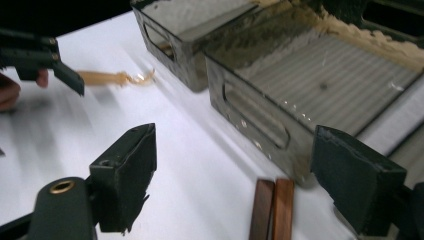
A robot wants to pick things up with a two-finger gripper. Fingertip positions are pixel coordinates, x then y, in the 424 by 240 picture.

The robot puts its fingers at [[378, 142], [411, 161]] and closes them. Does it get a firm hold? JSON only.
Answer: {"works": false, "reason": "finger_hits_object"}

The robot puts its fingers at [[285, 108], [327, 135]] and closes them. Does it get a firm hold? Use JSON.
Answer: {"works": false, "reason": "misses"}

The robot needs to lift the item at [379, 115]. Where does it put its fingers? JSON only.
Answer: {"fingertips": [[354, 120], [387, 140]]}

